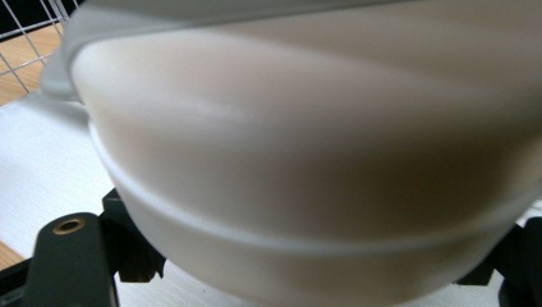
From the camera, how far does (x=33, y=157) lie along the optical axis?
0.19 meters

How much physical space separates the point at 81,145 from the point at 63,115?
49 mm

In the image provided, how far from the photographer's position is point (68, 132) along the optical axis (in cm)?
20.9

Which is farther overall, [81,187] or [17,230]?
[81,187]

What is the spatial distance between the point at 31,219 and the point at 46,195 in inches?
0.66

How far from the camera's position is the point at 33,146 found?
199 mm

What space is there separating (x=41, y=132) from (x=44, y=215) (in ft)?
0.29

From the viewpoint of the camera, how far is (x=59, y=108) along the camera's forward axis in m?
0.23

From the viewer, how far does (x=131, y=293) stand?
119 mm

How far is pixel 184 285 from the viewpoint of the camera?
12.6 cm

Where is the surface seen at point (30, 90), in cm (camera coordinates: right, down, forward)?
(-24.8, -6.5, 28.4)

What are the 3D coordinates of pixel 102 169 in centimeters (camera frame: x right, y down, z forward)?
(-11.0, 1.1, 18.1)

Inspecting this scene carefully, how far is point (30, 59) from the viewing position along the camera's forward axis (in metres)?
0.34

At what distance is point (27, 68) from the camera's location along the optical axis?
1.047 feet

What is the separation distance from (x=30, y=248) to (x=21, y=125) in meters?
0.13

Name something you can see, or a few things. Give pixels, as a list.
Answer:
- bowl (307, 178)
